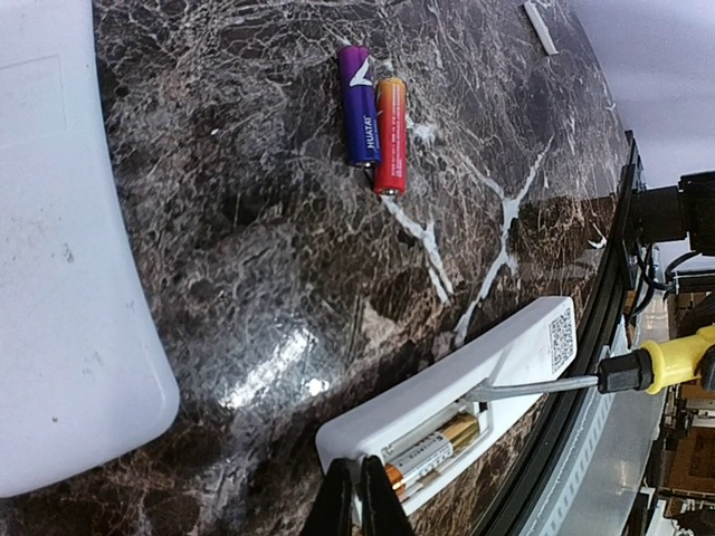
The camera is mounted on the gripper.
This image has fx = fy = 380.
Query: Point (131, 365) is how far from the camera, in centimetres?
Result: 6.4 cm
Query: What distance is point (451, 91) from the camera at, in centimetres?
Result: 15.9 cm
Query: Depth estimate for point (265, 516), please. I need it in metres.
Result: 0.094 m
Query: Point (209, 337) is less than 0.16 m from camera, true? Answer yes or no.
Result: Yes
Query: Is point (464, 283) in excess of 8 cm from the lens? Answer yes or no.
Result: Yes
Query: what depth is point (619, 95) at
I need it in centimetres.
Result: 43.0 cm
